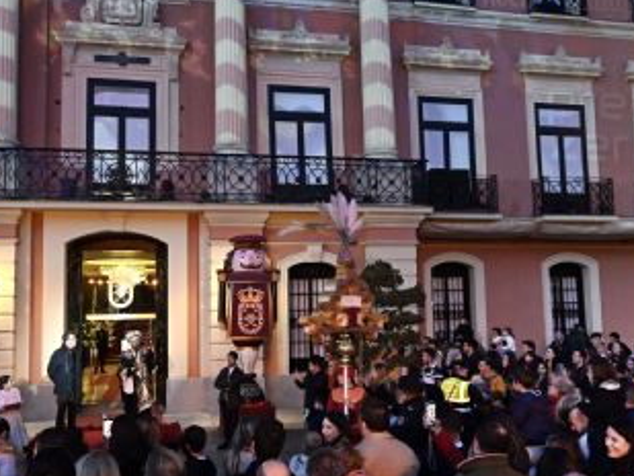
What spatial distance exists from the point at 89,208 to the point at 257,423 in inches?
422

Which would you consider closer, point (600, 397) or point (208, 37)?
point (600, 397)

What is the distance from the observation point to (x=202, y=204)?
51.1 ft

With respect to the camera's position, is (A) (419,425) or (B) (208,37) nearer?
(A) (419,425)

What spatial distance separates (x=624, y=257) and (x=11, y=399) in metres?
16.6

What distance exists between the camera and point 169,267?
15.8 metres

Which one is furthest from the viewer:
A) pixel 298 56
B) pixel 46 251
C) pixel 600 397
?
pixel 298 56

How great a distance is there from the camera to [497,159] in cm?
1956

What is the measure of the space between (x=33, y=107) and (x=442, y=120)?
9.79 metres

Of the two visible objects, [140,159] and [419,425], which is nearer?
[419,425]

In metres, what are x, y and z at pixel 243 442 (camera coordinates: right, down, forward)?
(-0.55, 1.51, 5.69)

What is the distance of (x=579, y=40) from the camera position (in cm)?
2047

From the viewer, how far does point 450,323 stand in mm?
19106

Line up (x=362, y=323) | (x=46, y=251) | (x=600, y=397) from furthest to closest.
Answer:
1. (x=46, y=251)
2. (x=362, y=323)
3. (x=600, y=397)

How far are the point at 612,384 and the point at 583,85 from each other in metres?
13.9

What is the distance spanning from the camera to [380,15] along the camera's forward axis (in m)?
17.9

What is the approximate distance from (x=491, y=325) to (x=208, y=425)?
7817 mm

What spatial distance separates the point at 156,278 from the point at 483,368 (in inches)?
334

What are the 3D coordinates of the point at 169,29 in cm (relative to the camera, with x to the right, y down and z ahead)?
(-338, -475, 1706)

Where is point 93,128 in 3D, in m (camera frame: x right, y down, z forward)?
(-4.98, -2.44, 16.59)

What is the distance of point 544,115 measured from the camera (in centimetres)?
2016

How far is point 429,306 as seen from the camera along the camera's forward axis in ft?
62.1

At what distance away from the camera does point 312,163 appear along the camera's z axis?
57.4 feet
